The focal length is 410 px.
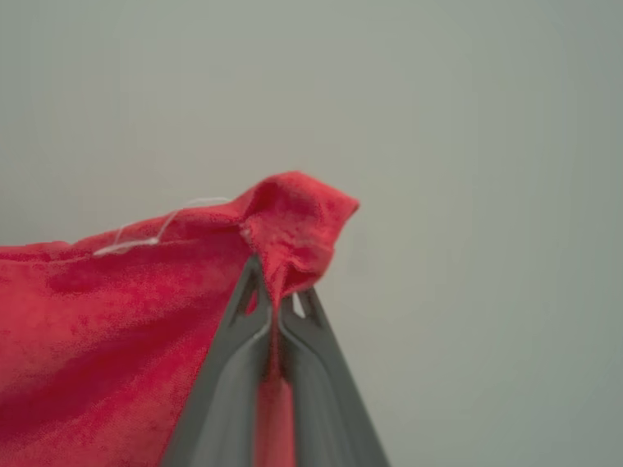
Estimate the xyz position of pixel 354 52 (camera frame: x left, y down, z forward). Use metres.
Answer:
(-0.035, -0.153, 0.345)

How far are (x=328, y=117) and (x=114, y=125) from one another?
0.744ft

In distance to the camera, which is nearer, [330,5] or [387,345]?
[330,5]

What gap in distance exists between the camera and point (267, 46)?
0.349 meters

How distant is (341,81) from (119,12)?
0.243 m

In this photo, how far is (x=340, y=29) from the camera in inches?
13.45

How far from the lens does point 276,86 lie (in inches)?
14.20

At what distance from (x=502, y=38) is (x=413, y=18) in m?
0.072

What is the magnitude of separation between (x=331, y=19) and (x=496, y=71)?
141mm

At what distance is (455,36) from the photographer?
1.107ft

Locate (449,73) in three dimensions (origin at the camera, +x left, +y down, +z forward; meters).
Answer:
(-0.112, -0.131, 0.344)

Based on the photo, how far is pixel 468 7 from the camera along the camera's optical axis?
333 mm

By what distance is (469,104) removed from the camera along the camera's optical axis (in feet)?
1.143

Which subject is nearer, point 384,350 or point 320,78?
point 320,78

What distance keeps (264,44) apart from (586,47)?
25.6 cm

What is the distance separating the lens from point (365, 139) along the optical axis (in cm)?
36.6

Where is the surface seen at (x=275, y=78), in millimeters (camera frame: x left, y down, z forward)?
(33, -139, 358)

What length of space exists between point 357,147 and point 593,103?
0.185m

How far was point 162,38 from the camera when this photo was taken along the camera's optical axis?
37.3cm

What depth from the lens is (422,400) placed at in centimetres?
41.3
